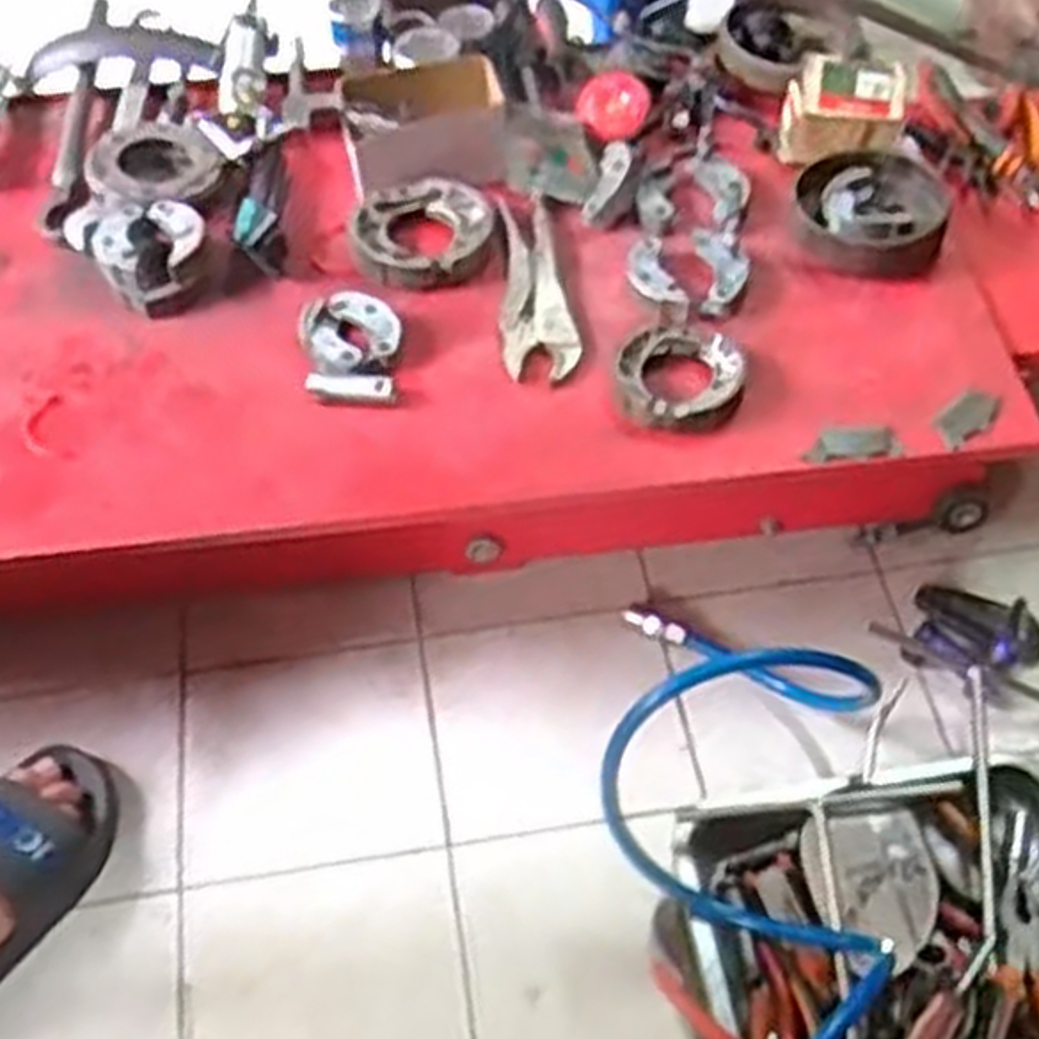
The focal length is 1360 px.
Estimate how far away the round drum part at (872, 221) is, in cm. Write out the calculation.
Edges: (791, 213), (951, 213)
Actual span ~ 13.5 cm
Apparent span = 951 - 791 = 160 px
Distance from the camera = focal length * actual span / apparent span = 1360 * 13.5 / 160 = 114.8 cm
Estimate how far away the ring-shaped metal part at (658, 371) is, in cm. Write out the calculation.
Edges: (613, 377), (748, 377)
Actual span ~ 10.3 cm
Apparent span = 748 - 613 = 135 px
Distance from the camera = focal length * actual span / apparent span = 1360 * 10.3 / 135 = 103.8 cm
